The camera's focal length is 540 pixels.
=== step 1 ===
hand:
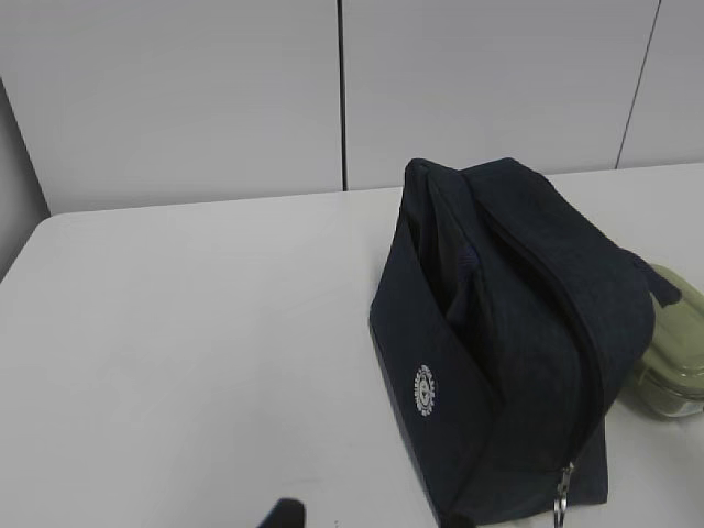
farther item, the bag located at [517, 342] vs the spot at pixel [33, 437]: spot at pixel [33, 437]
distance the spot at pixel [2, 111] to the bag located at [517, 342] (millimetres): 479
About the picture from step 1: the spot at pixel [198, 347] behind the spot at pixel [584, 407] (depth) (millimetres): 143
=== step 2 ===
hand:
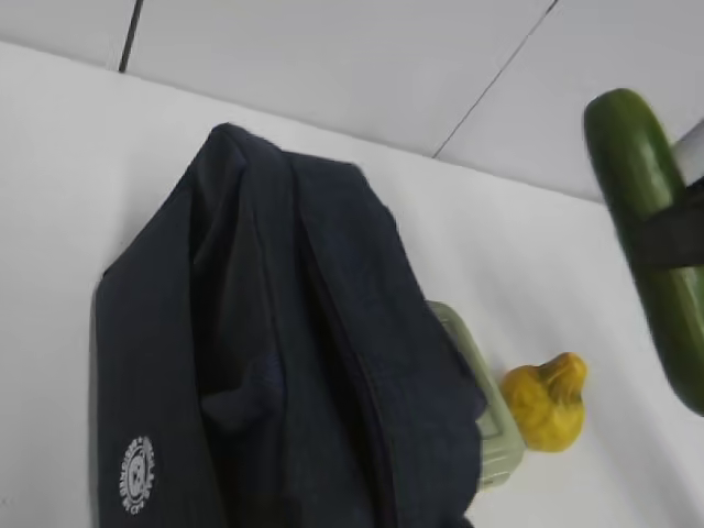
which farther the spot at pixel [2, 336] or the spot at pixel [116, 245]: spot at pixel [116, 245]
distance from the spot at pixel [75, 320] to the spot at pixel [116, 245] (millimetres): 56
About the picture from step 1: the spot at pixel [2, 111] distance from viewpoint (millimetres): 481
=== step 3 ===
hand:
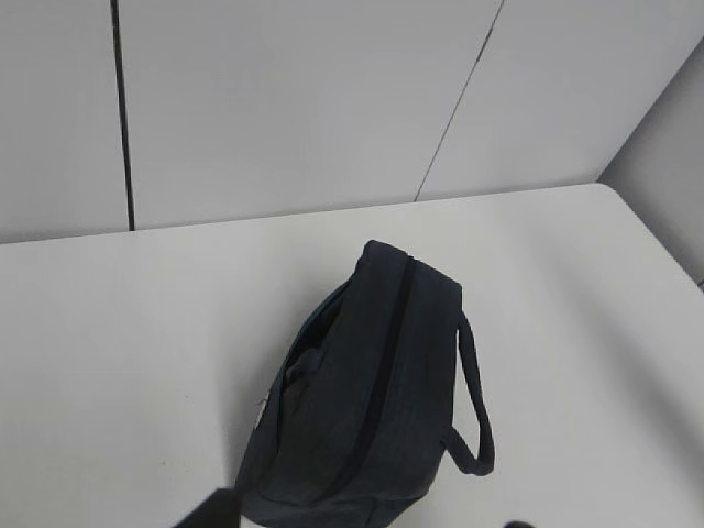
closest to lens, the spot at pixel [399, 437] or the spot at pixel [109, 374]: spot at pixel [399, 437]
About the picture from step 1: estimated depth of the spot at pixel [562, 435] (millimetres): 254
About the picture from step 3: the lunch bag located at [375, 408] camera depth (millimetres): 412
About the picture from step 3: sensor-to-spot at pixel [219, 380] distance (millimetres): 523
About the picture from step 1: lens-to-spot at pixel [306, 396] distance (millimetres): 357
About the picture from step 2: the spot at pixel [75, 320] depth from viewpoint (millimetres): 314
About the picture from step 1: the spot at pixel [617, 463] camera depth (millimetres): 320
